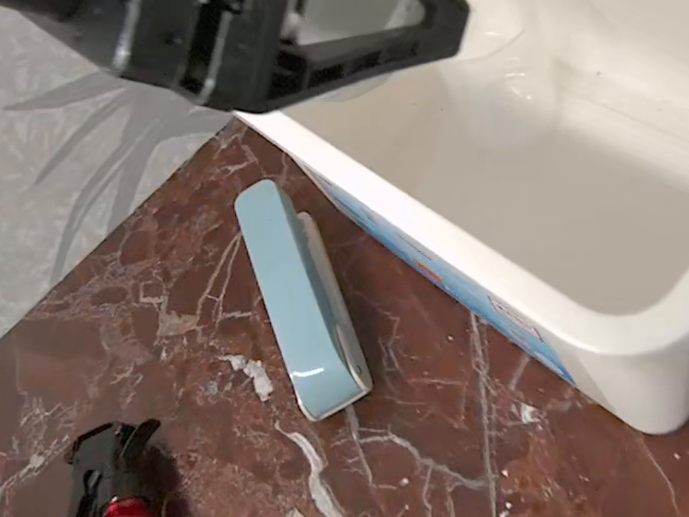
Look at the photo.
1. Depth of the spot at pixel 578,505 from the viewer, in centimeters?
38.0 cm
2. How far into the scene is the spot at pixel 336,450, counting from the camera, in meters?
0.453 m
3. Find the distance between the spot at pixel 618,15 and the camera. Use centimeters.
44.3 cm
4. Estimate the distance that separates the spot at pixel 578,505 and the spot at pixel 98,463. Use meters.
0.303 m
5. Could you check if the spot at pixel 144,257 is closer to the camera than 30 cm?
nope
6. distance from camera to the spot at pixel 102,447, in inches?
19.5 in
